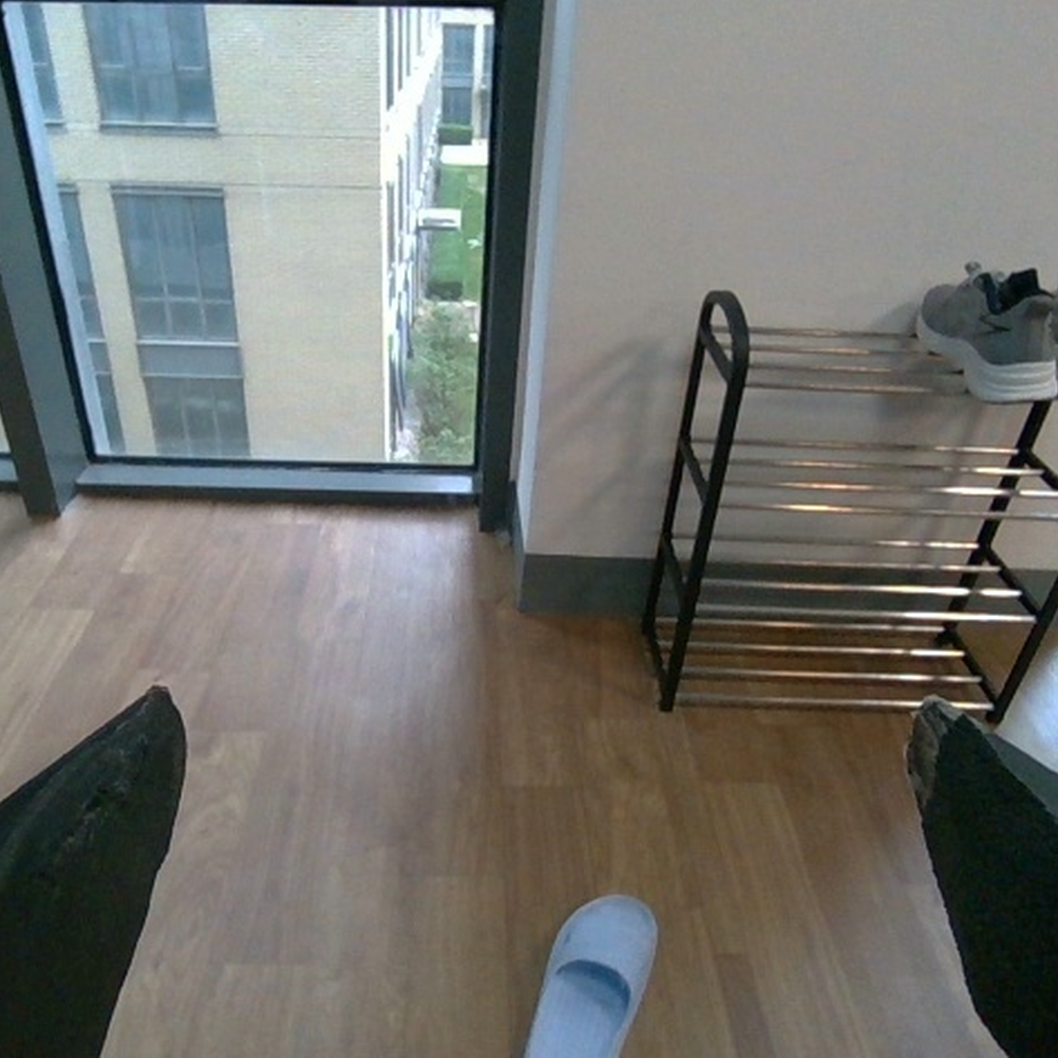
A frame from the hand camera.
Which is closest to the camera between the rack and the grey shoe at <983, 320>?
the grey shoe
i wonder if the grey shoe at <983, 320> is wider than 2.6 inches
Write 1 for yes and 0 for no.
1
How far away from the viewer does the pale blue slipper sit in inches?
about 32.1 inches
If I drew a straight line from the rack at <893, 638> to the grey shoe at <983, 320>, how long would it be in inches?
about 19.5 inches
